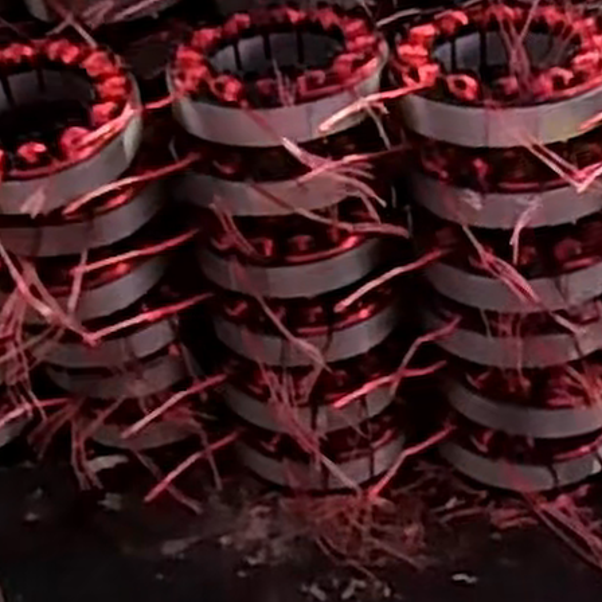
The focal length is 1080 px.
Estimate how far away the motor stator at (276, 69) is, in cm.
43.4
